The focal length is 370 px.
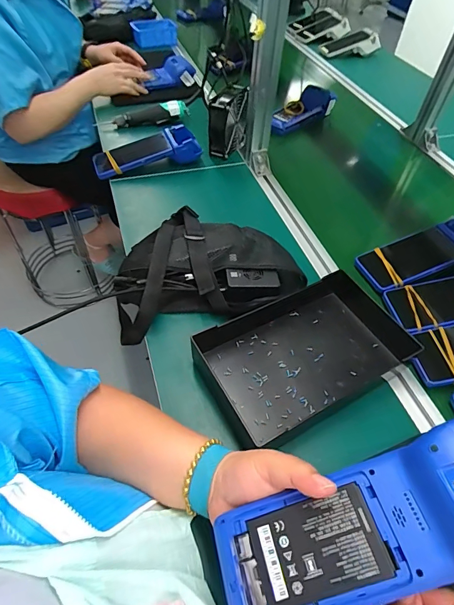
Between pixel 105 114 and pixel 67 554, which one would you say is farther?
pixel 105 114

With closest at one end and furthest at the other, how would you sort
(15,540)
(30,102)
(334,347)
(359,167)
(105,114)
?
(15,540)
(334,347)
(30,102)
(105,114)
(359,167)

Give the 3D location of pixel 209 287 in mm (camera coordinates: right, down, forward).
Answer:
(-25, -21, 535)

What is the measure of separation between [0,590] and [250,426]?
29.2cm

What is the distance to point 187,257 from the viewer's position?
562 millimetres

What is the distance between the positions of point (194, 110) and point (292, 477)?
946 mm

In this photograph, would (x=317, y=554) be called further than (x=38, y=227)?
No

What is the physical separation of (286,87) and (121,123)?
929 mm

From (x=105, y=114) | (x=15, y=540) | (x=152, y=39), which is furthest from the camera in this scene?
(x=152, y=39)

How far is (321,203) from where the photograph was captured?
1145mm

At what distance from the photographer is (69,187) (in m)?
1.10

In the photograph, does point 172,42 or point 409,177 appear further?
point 172,42

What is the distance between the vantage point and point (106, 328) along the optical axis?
1474 mm

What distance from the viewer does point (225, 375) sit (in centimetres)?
49.1

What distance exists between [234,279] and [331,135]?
710 millimetres

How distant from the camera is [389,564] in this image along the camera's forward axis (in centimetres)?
24.3

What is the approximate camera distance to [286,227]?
0.85 metres

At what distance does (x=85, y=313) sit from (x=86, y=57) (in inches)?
34.01

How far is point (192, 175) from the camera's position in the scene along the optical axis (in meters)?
0.82

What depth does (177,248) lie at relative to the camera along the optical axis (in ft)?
1.87

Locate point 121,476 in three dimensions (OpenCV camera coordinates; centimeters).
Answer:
(-10.1, 16.5, 35.4)

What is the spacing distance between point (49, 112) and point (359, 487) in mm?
972

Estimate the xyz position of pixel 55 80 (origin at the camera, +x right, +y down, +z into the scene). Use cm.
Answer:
(-42.3, -55.0, 92.3)
